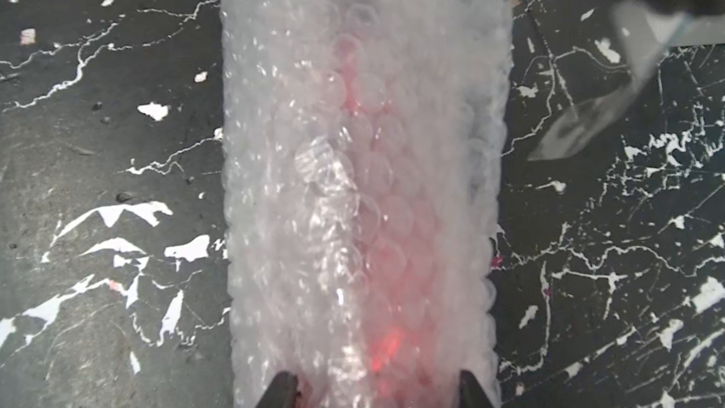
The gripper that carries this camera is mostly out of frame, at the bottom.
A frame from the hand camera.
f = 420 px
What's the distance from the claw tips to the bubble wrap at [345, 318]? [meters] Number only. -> 0.021
